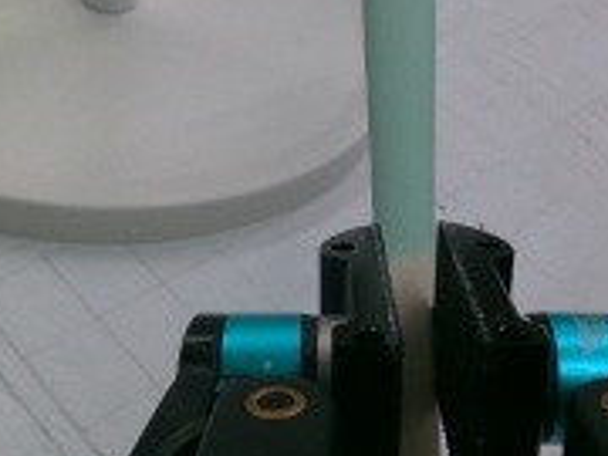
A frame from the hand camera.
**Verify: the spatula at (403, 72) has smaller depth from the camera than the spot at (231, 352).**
no

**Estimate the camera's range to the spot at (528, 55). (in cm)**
Looks like 32 centimetres.

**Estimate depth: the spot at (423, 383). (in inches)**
Depth: 4 inches.

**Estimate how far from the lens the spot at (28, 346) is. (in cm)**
The depth is 17 centimetres.

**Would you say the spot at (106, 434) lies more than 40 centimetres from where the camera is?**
no

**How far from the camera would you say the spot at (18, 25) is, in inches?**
10 inches or so.

